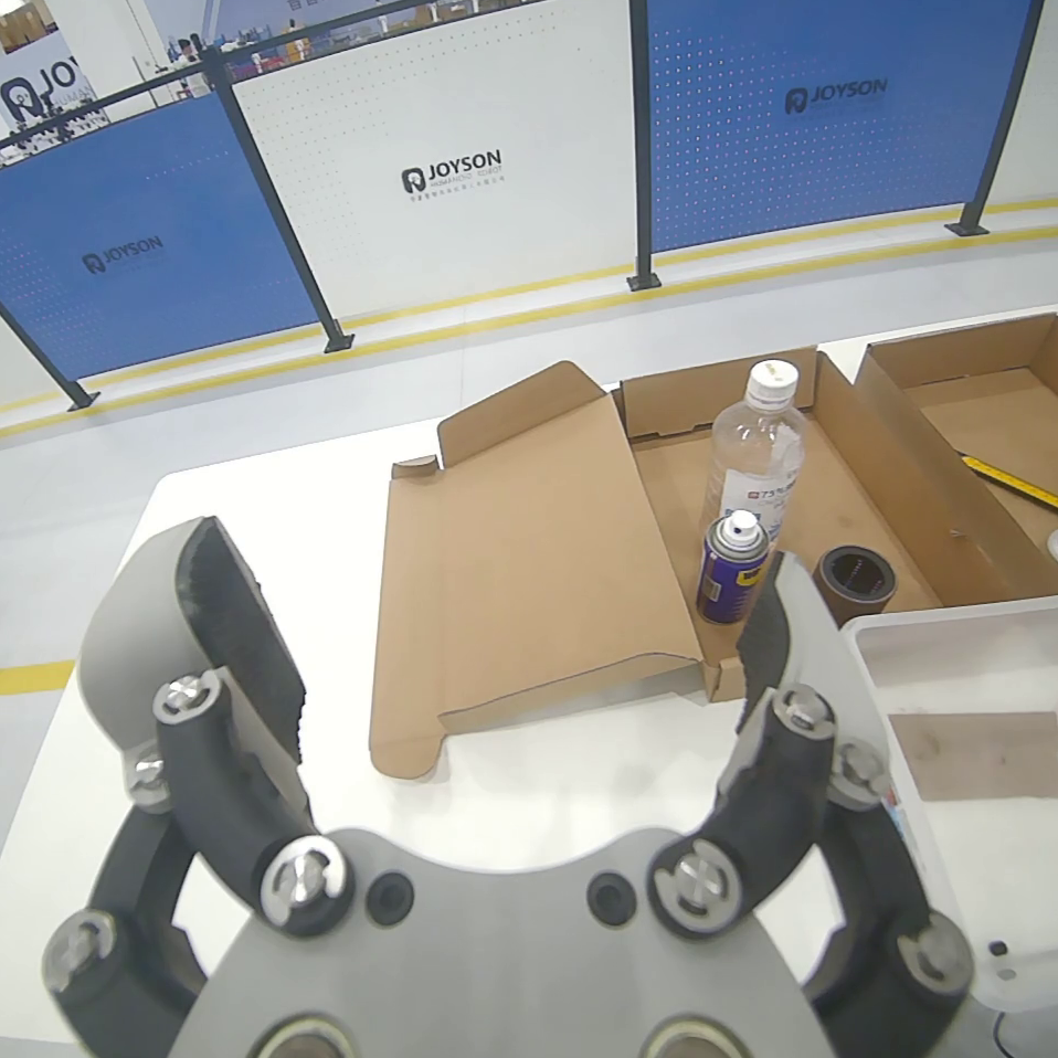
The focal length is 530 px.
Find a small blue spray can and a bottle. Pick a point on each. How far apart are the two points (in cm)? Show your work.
Small blue spray can: at (738, 545), depth ≈ 36.6 cm
Bottle: at (758, 435), depth ≈ 36.8 cm
Offset in the image plane ≈ 7.8 cm
Depth offset = 36.8 - 36.6 = 0.2 cm
Total distance = √(offset in the image plane² + depth offset²) = √(7.8² + 0.2²) = 7.8 cm
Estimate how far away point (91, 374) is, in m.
2.737
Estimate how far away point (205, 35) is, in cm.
192.6
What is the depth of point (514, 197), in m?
2.186
